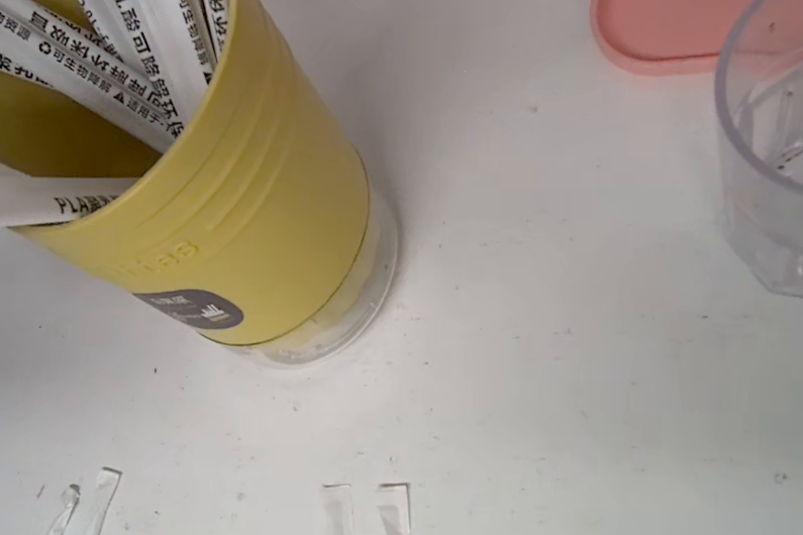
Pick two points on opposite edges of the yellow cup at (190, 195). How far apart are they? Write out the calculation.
True size: about 10.9 cm
Opposite edges: (73, 262), (332, 116)
Apparent size = sqrt((332 - 73)^2 + (262 - 116)^2) = 297 px
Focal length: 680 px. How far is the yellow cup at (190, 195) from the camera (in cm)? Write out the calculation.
Depth = focal length * true size / apparent size = 680 * 10.9 / 297 = 25.0 cm
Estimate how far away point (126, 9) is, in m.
0.246
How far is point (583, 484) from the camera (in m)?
0.276
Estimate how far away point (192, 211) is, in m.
0.219
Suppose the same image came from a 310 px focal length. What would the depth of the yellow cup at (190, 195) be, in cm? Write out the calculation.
Depth = focal length * true size / apparent size = 310 * 10.9 / 297 = 11.4 cm
